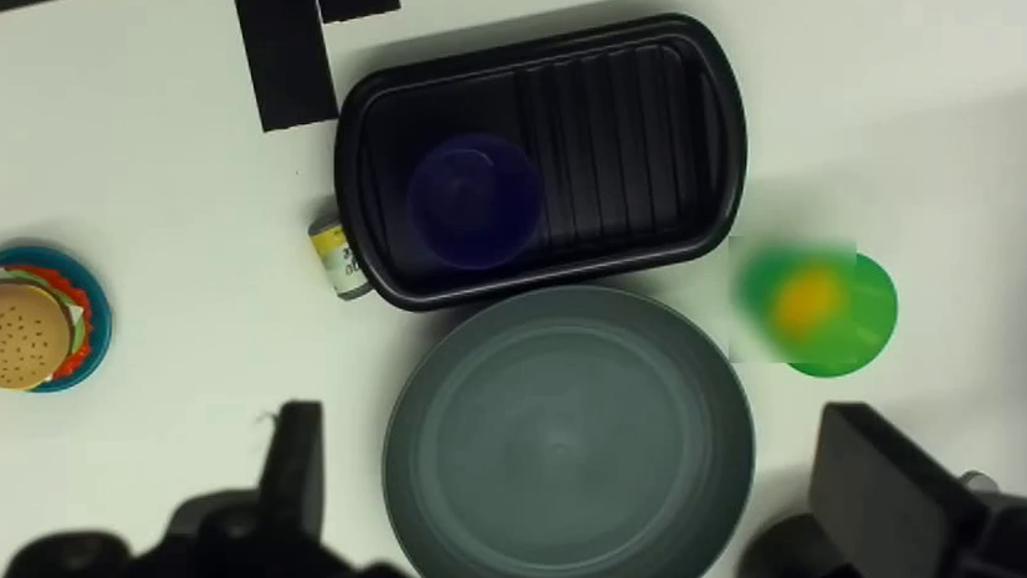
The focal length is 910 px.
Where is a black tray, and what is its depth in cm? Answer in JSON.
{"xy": [614, 98], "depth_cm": 58.3}
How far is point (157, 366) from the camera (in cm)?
63.5
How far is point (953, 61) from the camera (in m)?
0.582
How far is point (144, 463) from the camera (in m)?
0.652
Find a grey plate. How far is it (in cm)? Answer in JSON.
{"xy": [570, 436], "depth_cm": 64.1}
